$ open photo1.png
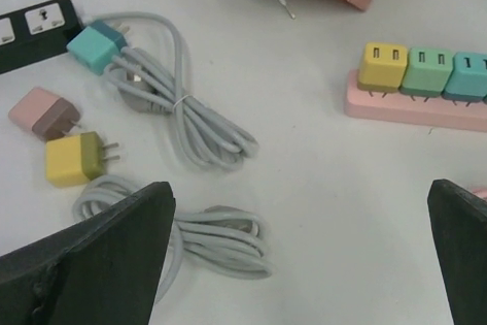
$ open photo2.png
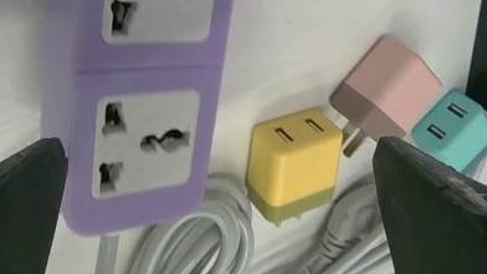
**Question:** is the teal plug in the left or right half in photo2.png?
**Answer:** Right.

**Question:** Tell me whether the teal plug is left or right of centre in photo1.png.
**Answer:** Left.

